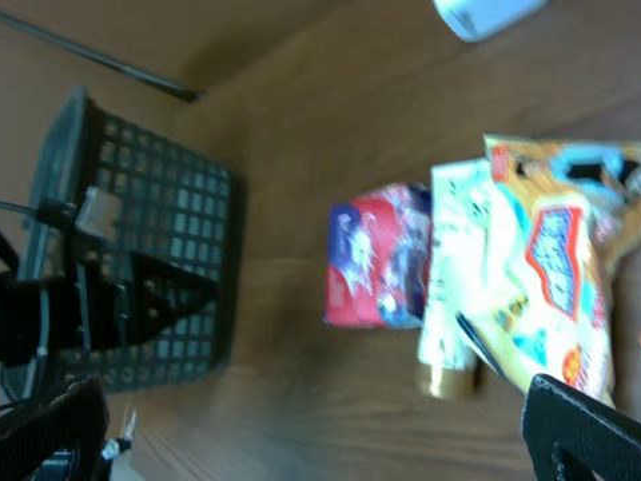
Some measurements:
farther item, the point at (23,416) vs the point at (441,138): The point at (441,138)
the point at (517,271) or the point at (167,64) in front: The point at (517,271)
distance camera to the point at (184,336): 630 millimeters
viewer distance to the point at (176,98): 1055 millimeters
